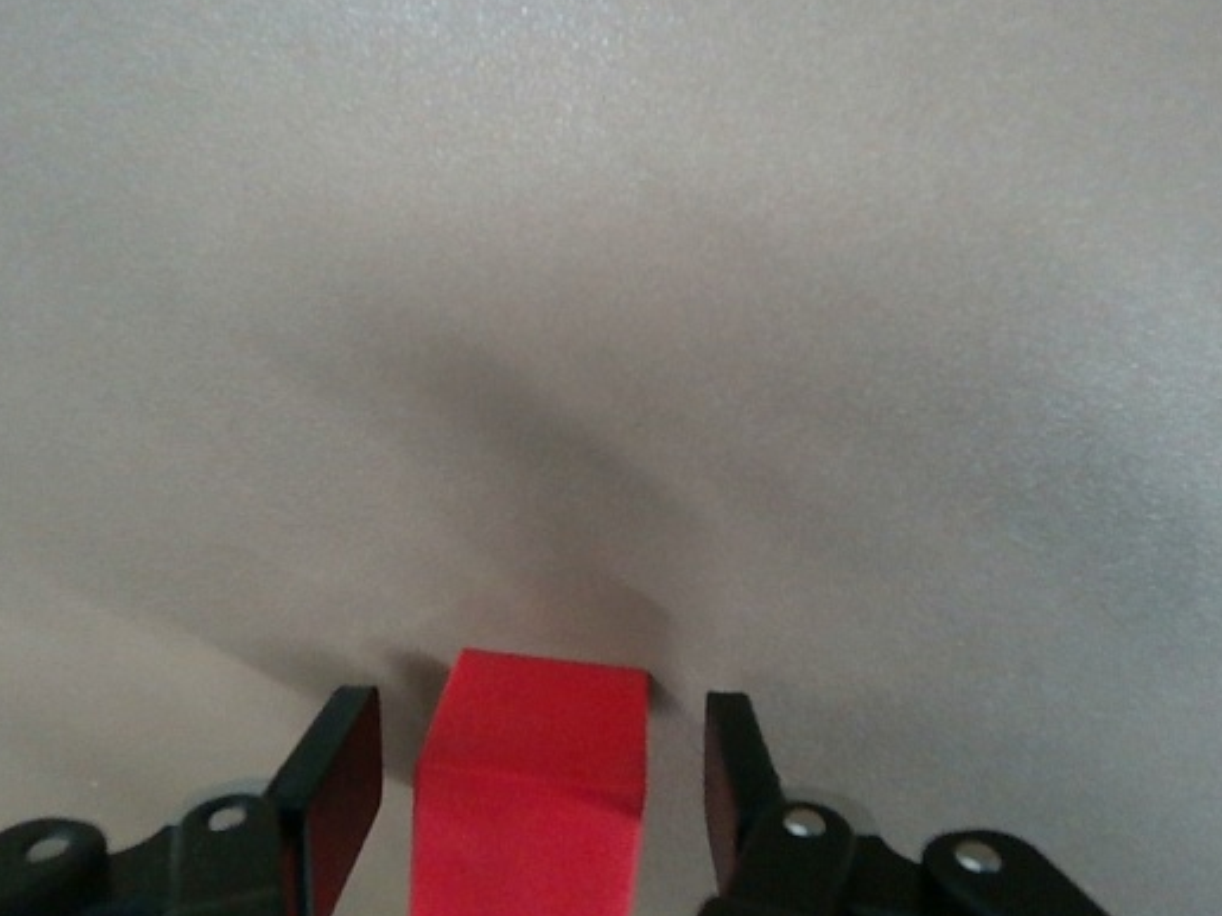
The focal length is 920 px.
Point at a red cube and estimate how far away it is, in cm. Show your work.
Pixel: (532, 834)
Endpoints: (413, 793), (641, 822)
Size in pixels = √((641 − 413)² + (822 − 793)²) = 230 px
Physical size ≈ 3.4 cm
Distance from the camera = focal length × physical size ÷ size in pixels = 920 × 3.4 ÷ 230 = 13.6 cm
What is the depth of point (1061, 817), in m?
0.159
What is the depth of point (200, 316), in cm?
14.4
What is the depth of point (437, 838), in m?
0.134
